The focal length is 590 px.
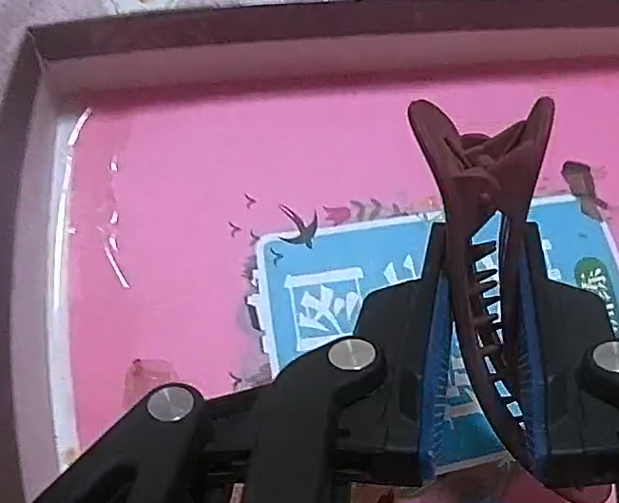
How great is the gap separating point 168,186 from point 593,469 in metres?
0.169

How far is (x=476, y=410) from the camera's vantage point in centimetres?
17.5

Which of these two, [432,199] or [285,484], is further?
[432,199]

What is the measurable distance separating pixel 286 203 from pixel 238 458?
0.133 meters

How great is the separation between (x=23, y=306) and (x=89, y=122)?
0.076 m

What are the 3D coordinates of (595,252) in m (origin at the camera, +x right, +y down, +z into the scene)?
(0.100, 0.003, 0.190)

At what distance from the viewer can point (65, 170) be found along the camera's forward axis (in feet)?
0.673

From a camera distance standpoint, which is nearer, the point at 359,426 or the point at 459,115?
the point at 359,426

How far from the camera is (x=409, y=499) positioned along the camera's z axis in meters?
0.168

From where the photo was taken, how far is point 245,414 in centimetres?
8.3

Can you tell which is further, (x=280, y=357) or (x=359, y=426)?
(x=280, y=357)

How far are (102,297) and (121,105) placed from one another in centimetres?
7.2

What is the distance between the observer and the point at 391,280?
188 millimetres

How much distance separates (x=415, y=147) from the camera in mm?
208

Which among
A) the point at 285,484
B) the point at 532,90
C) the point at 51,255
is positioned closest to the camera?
the point at 285,484

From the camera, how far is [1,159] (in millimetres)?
171

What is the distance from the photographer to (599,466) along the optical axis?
6.5cm

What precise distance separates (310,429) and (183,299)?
0.124m

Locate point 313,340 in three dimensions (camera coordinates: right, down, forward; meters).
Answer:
(0.000, 0.028, 0.183)

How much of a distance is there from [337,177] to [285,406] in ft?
0.446

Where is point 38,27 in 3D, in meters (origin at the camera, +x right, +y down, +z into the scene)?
(-0.100, -0.069, 0.181)

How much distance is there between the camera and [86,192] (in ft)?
0.665

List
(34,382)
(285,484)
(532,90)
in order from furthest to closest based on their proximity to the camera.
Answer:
(532,90), (34,382), (285,484)
